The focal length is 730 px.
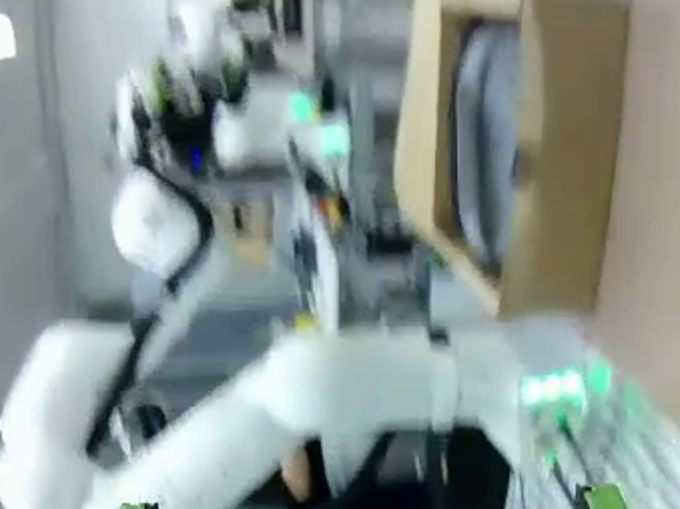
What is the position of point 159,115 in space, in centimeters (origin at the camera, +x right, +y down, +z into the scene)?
(-23.0, -18.2, 91.0)

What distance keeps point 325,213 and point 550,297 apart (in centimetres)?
202.7

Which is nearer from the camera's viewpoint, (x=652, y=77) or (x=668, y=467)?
(x=652, y=77)

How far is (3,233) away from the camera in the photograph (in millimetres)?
3998

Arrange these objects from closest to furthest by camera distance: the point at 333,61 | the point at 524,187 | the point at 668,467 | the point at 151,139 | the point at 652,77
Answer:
the point at 652,77 → the point at 524,187 → the point at 668,467 → the point at 151,139 → the point at 333,61

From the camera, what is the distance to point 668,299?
46.2 cm

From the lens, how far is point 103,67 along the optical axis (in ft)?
17.090

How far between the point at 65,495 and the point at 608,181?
0.663 meters

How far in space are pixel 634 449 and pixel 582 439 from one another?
0.104 m

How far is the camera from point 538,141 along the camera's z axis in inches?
19.88

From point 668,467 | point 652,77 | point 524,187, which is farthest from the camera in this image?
point 668,467

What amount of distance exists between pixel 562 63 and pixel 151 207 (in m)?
0.623

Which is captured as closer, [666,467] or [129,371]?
[666,467]

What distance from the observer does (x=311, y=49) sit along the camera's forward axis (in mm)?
2148

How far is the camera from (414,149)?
30.72 inches

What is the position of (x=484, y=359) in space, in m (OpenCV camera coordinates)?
(0.172, 0.123, 0.846)

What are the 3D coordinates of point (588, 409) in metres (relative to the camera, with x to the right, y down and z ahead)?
(0.300, 0.182, 0.827)

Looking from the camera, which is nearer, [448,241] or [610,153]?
[610,153]

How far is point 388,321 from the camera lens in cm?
278.0

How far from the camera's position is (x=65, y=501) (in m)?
0.763

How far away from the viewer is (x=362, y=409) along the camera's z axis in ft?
2.601

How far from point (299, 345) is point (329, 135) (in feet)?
5.236

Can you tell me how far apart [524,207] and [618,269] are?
90 millimetres
